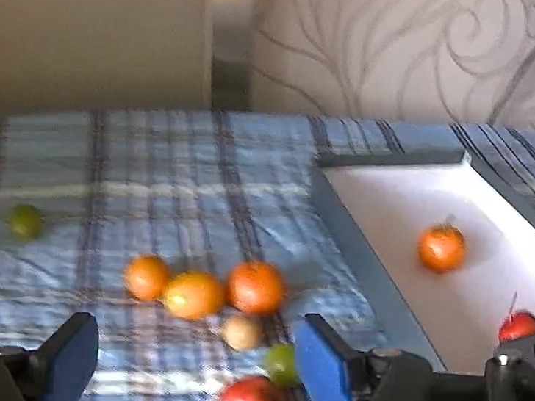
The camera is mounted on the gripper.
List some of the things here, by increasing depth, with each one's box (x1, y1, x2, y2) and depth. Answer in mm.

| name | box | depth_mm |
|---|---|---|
| green lime | [262, 344, 301, 389] | 309 |
| orange fruit | [162, 272, 225, 320] | 354 |
| orange fruit | [227, 261, 286, 315] | 358 |
| orange fruit | [124, 255, 170, 301] | 369 |
| orange fruit | [417, 223, 466, 273] | 384 |
| green lime | [9, 204, 44, 242] | 429 |

